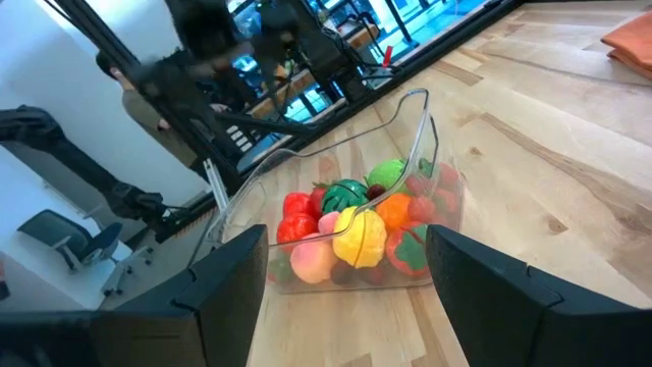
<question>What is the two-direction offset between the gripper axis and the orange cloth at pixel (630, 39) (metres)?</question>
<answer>right: 0.295m, up: 0.075m</answer>
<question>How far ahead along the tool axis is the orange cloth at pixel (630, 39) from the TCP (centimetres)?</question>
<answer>26.6cm</answer>
